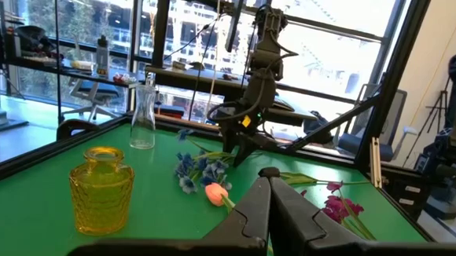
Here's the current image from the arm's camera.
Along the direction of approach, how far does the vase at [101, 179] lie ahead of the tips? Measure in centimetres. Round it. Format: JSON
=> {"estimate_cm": 17}
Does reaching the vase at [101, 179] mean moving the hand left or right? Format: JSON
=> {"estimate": "left"}
